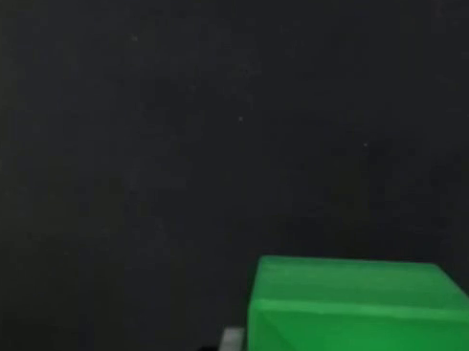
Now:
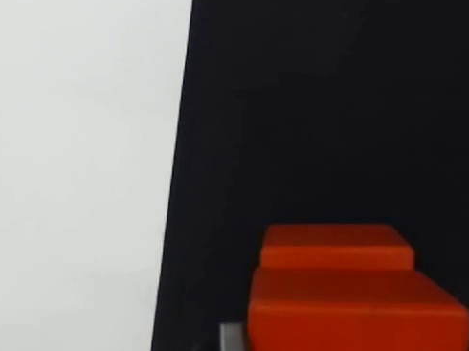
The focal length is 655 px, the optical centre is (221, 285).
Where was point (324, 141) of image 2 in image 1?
out of view
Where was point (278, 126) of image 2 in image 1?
out of view
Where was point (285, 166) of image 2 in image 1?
out of view
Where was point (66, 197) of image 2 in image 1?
out of view
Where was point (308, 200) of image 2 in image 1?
out of view
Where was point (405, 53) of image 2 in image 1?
[57, 193]
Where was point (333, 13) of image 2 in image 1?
out of view
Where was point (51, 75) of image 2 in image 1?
out of view
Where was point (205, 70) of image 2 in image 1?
out of view
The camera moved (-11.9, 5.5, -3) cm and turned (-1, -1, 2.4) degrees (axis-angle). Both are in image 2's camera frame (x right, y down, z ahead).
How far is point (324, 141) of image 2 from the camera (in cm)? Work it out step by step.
Match in image 1: out of view, so can't triangulate
Depth by eye ≈ 25.4 cm
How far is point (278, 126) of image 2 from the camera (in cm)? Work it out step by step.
Match in image 1: out of view, so can't triangulate
Depth by eye ≈ 25.5 cm
